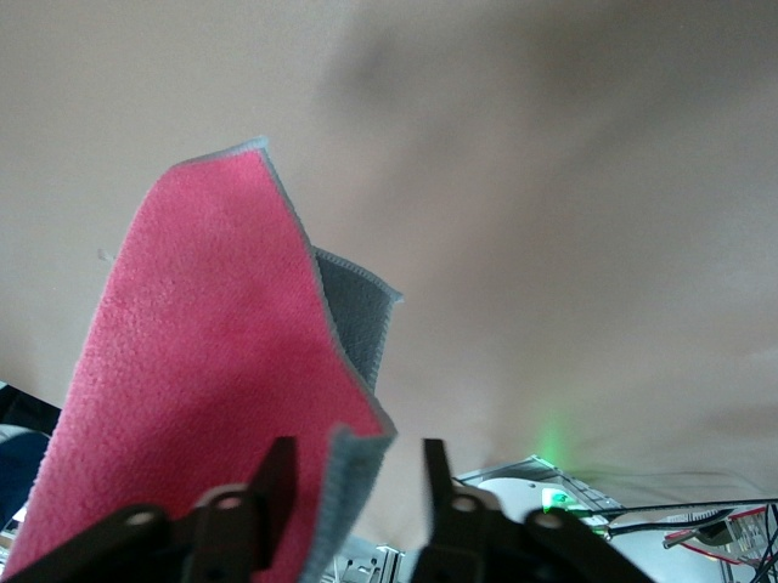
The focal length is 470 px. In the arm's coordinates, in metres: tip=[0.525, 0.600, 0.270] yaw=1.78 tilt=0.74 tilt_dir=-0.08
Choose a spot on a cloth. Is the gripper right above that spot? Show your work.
Cloth: at (214, 357)
Going straight down, the gripper lands at: (361, 464)
Gap right in the picture ≈ -0.059 m
Gap up in the picture ≈ 0.023 m
Picture right, in the arm's axes = (cos(yaw), sin(yaw)) = (cos(1.78), sin(1.78)) = (-0.208, 0.978)
Picture up, in the arm's axes = (-sin(yaw), cos(yaw)) = (-0.978, -0.208)
Move = gap right × picture right + gap up × picture up = -0.059 × (-0.208, 0.978) + 0.023 × (-0.978, -0.208) = (-0.010, -0.062) m
New position = tip + move = (0.525, 0.600) + (-0.010, -0.062) = (0.515, 0.538) m
Length of the move = √((-0.010)² + (-0.062)²) = 0.063 m
Lined up (within 0.02 m)? 0.063 ≥ 0.02, so no
